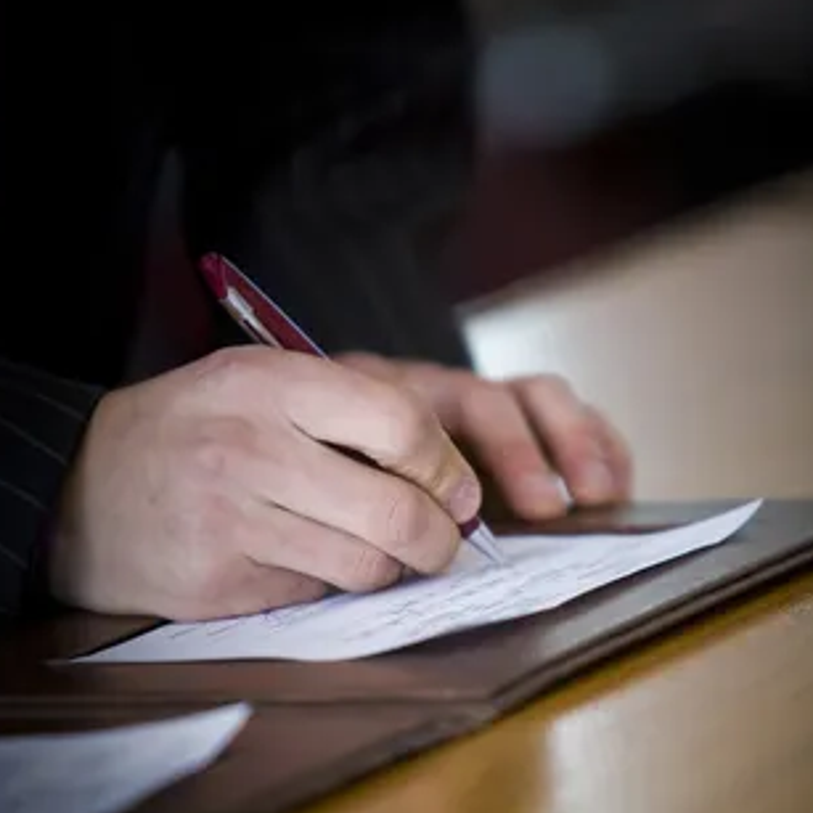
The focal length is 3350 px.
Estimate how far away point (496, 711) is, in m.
0.87
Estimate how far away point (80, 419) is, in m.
1.10
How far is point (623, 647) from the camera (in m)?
0.93
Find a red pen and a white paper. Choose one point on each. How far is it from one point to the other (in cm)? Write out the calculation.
Red pen: at (297, 340), depth ≈ 106.4 cm
White paper: at (435, 599), depth ≈ 100.1 cm
Offset across the image ≈ 9.2 cm
Depth offset = 106.4 - 100.1 = 6.3 cm
Straight-line distance = sqrt(offset across the image^2 + depth offset^2) = sqrt(9.2^2 + 6.3^2) = 11.2 cm
